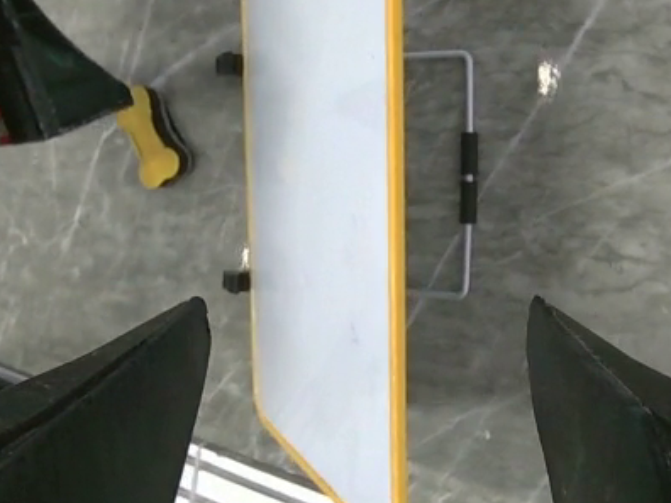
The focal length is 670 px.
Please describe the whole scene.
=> A white board with yellow edging lies on a grey, scuffed surface, with a thin metal handle sticking out on one side. On the other side are two small black pieces and a yellow and black object that looks like an eraser. Dark gripper fingers reach in from the lower corners, and another dark object is at the upper left.
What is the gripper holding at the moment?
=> Nothing, it looks empty
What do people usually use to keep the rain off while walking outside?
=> An umbrella
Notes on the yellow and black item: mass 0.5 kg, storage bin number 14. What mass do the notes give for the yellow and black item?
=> 0.5 kg
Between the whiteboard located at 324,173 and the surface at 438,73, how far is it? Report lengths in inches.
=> 5.1 inches
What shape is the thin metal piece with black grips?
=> Like a squared-off U
